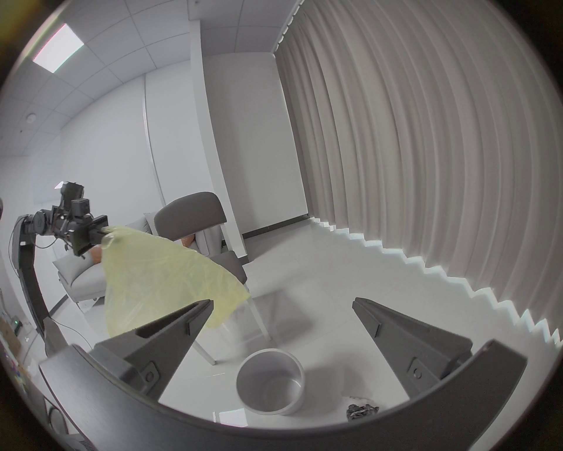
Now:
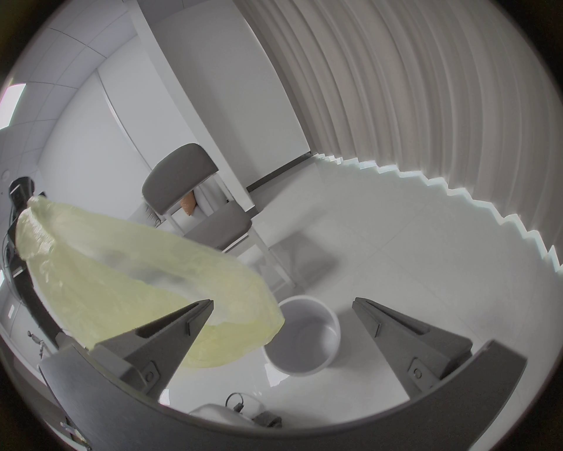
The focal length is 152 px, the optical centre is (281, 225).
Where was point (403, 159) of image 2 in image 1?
[387, 237]
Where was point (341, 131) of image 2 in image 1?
[337, 203]
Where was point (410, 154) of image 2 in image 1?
[394, 233]
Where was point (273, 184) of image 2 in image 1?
[268, 236]
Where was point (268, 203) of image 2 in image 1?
[260, 255]
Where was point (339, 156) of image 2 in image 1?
[333, 223]
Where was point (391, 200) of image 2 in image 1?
[371, 273]
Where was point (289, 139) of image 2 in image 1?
[291, 198]
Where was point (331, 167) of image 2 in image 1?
[324, 232]
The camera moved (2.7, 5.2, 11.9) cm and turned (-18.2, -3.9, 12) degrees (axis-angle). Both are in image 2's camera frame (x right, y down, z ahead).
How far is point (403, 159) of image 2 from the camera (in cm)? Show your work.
Same point in image 1: (387, 237)
Lens distortion: too large to triangulate
Depth by eye ≈ 88.7 cm
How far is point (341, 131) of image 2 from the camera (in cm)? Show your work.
Same point in image 1: (337, 203)
Lens distortion: too large to triangulate
Depth by eye ≈ 130.4 cm
